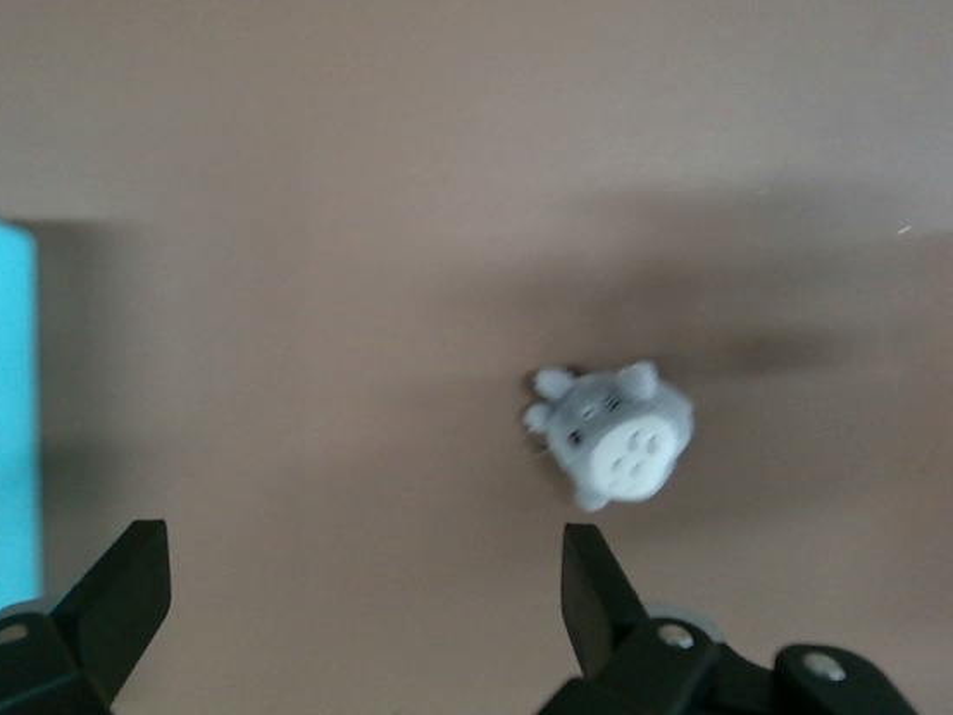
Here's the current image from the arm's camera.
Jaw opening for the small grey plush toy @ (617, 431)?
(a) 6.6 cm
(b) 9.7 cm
(b)
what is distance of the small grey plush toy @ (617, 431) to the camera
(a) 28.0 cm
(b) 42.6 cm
(b)
